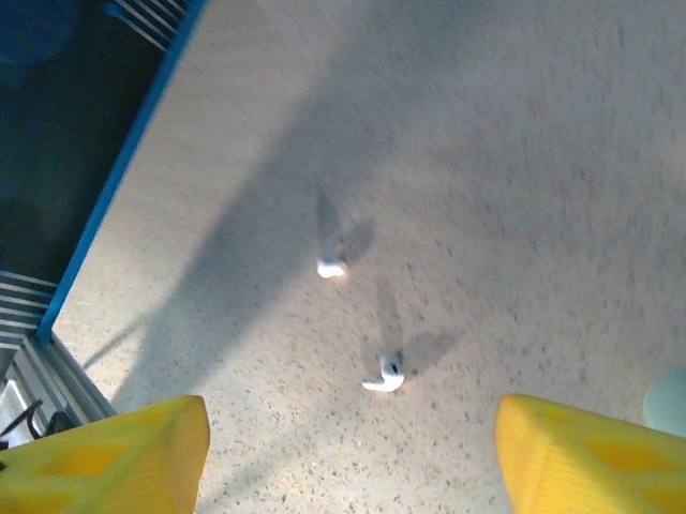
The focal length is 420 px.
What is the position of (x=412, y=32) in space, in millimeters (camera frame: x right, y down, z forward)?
(61, -207, 376)

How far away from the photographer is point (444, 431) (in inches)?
10.06

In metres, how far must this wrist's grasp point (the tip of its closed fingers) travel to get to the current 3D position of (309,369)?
0.241

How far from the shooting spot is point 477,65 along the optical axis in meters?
0.324

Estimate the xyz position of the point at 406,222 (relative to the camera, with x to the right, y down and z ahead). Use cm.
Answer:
(4.7, -3.0, 31.8)

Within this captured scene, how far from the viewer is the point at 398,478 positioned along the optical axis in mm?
263

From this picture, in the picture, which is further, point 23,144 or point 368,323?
point 23,144

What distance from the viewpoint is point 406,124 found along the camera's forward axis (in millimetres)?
347

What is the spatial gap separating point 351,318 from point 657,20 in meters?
0.277

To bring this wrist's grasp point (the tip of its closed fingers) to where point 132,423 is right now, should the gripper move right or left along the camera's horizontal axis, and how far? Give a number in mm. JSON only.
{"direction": "left", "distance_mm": 41}

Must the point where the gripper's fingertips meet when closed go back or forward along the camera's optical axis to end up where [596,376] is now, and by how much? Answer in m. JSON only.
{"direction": "forward", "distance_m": 0.127}

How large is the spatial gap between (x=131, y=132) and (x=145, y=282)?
321 millimetres

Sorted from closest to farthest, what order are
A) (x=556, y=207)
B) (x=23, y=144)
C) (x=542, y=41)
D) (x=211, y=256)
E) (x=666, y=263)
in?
(x=666, y=263) → (x=556, y=207) → (x=542, y=41) → (x=211, y=256) → (x=23, y=144)

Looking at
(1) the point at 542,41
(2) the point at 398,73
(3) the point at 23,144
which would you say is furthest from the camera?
(3) the point at 23,144

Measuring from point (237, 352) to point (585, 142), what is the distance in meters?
0.316

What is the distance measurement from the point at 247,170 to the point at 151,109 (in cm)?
33.4

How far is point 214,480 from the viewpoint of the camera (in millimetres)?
348

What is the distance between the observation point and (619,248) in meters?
0.232

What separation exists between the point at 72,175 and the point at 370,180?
53.7 centimetres

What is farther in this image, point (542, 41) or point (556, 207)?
point (542, 41)

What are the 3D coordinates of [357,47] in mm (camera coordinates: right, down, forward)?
(13, -212, 413)

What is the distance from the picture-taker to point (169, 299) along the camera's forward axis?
46.4 cm

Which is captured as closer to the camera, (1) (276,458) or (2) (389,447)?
(2) (389,447)

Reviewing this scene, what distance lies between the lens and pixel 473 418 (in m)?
0.248

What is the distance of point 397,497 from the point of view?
25.9cm

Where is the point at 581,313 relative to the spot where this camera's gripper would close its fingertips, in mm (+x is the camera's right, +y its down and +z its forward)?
(131, -6, 140)

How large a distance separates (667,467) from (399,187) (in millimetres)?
283
